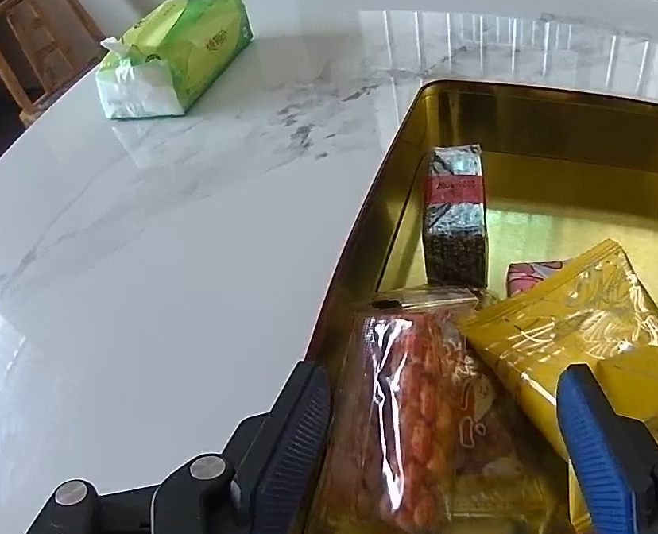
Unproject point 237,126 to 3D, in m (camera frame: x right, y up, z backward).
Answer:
(-0.071, 0.101, -0.348)

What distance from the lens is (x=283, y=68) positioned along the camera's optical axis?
392 millimetres

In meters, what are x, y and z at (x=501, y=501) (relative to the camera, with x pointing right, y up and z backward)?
(0.056, -0.084, -0.150)

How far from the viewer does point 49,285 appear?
290 mm

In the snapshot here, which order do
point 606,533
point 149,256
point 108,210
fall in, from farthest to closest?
point 108,210
point 149,256
point 606,533

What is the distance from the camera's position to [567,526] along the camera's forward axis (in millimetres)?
142

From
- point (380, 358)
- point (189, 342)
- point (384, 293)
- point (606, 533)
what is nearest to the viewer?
point (606, 533)

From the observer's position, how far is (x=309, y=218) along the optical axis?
27.3cm

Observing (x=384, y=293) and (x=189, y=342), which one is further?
(x=189, y=342)

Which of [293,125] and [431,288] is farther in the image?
[293,125]

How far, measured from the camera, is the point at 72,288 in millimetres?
283

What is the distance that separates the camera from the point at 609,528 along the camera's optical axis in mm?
64

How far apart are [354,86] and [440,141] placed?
120mm

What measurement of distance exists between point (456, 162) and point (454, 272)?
0.05 metres

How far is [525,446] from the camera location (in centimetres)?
15.5

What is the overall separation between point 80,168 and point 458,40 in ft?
1.10

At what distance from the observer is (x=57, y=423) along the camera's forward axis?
22.4 cm

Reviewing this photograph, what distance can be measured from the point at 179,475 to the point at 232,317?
0.16 m

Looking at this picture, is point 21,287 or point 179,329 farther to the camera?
point 21,287

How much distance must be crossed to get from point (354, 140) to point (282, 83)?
4.36 inches

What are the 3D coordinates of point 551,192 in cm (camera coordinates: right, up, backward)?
(11.9, 4.0, -24.3)

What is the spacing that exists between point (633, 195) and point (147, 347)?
276mm

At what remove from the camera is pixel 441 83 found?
24.1cm
